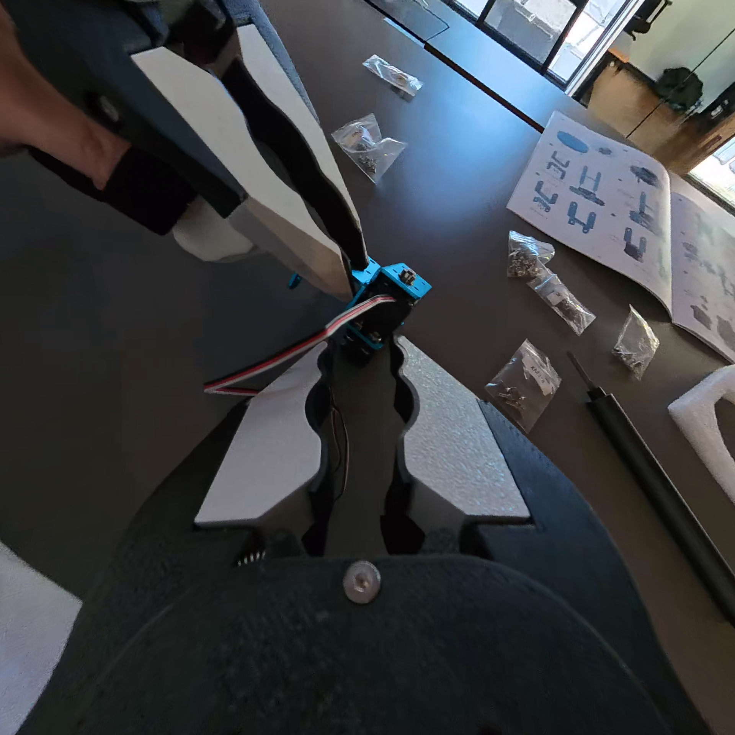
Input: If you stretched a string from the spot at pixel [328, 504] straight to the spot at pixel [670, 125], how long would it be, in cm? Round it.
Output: 535 cm
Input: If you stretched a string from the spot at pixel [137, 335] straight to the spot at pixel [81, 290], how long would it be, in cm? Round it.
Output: 4 cm
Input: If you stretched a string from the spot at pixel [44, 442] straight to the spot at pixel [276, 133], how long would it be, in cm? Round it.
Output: 16 cm
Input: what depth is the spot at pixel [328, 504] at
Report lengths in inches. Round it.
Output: 6 in
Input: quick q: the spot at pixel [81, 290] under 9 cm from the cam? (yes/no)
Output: No
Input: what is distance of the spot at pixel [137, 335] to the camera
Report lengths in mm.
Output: 156 mm
